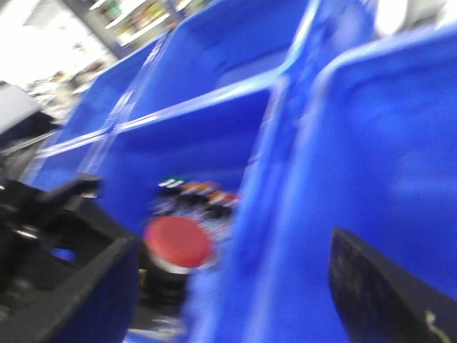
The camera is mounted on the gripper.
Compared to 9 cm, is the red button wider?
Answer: No
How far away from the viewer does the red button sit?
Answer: Maybe 18.3 cm.
